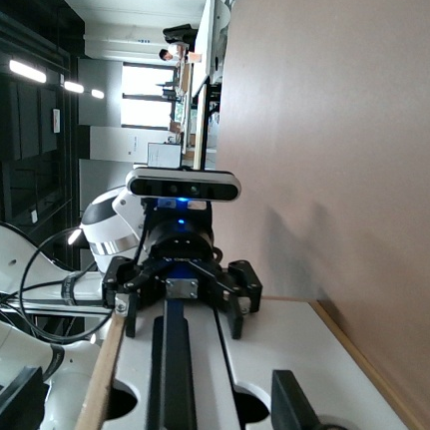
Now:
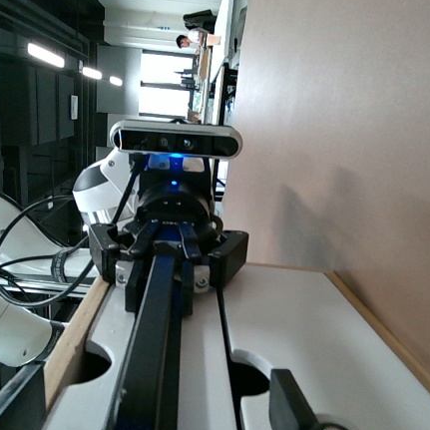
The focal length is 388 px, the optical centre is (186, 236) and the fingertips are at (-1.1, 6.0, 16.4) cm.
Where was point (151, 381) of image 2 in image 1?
[182, 420]
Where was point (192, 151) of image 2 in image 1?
[197, 196]
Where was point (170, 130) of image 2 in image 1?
[178, 178]
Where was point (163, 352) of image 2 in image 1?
[187, 391]
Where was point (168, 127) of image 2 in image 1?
[176, 175]
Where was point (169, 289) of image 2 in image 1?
[182, 327]
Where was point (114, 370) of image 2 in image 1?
[142, 405]
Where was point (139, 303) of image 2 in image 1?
[159, 343]
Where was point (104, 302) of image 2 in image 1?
[122, 342]
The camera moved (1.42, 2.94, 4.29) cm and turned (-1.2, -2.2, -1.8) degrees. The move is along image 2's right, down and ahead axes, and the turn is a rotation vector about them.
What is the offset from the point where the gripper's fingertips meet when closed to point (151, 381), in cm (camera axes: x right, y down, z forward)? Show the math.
Same point in image 1: (182, 420)
Lens distortion: small
Without the rotation = (182, 420) rotated by (1.2, 2.2, 1.8) degrees = (191, 410)
Disparity in x = 191 - 151 = 40 px
Pixels from centre = 191 - 186 = 5 px
Depth = (focal length * move right - pixels from centre * move ahead) / disparity = (388 * 1.42 - 5 * 4.29) / 40 = (550.96 - 21.45) / 40 = 529.51 / 40 = 13.2 cm
Right of the camera = (x - centre x) * depth / focal length = (151 - 186) * 13.2 / 388 = -1.2 cm
Down from the camera = (y - centre y) * depth / focal length = (381 - 236) * 13.2 / 388 = 4.9 cm
From the fingertips = (right, down, depth) - fingertips = (-1.2, 4.9, 13.2) - (-1.1, 6.0, 16.4) = (-0.1, -1.1, -3.2) cm
Between the fingers? maybe
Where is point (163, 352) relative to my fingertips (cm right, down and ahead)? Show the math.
Same point in image 1: (187, 391)
Lens distortion: small
Without the rotation = (187, 391) rotated by (1.2, 2.2, 1.8) degrees = (197, 382)
Disparity in x = 197 - 163 = 34 px
Pixels from centre = 197 - 186 = 11 px
Depth = (focal length * move right - pixels from centre * move ahead) / disparity = (388 * 1.42 - 11 * 4.29) / 34 = (550.96 - 47.19) / 34 = 503.77 / 34 = 14.8 cm
Right of the camera = (x - centre x) * depth / focal length = (163 - 186) * 14.8 / 388 = -0.9 cm
Down from the camera = (y - centre y) * depth / focal length = (352 - 236) * 14.8 / 388 = 4.4 cm
From the fingertips = (right, down, depth) - fingertips = (-0.9, 4.4, 14.8) - (-1.1, 6.0, 16.4) = (0.2, -1.6, -1.6) cm
Between the fingers? maybe
